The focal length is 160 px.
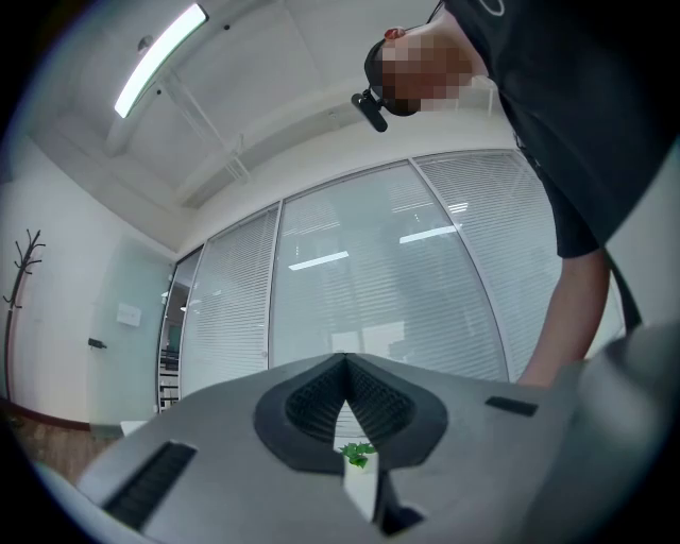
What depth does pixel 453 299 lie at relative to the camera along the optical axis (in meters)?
0.600

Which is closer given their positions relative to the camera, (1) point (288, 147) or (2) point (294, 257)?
(2) point (294, 257)

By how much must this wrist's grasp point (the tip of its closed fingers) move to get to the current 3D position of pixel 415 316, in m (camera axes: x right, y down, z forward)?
(0.307, 0.124, 0.518)

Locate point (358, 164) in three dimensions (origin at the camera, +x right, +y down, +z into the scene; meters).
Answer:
(0.137, -0.859, 1.103)

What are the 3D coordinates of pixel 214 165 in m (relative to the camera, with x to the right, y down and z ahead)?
(-1.590, -1.368, 1.464)

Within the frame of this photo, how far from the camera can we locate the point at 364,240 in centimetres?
84.2

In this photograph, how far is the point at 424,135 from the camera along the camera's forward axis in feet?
3.492

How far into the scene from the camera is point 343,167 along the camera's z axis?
3.733 feet

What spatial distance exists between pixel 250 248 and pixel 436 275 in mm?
1235

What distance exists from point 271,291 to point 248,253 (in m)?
0.444

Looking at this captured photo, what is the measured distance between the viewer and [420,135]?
42.48 inches

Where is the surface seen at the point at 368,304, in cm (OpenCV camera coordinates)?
(12.3, 13.8, 71.4)

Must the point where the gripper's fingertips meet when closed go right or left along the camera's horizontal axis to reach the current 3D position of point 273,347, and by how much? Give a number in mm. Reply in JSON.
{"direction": "left", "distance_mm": 366}

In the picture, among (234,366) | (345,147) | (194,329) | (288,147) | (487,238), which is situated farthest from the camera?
(288,147)

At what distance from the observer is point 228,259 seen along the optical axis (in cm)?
116.5

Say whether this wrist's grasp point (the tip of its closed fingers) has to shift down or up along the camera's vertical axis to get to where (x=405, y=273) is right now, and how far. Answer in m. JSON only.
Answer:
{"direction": "up", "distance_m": 0.056}

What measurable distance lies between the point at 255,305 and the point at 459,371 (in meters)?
1.085

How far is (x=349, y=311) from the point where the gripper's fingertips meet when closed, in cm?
63.2

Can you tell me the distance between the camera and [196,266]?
1.361 m

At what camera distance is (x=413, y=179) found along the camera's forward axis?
0.905 meters

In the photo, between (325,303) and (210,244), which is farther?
(210,244)

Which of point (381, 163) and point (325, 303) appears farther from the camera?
point (381, 163)

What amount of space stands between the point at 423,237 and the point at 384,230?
0.683ft

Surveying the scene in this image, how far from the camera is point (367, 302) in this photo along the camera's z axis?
0.719m

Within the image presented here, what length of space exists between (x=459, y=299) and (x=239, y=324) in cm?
119.7

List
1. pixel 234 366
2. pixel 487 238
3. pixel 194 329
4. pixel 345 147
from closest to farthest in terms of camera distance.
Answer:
pixel 487 238 → pixel 234 366 → pixel 194 329 → pixel 345 147

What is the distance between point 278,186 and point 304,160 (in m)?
0.381
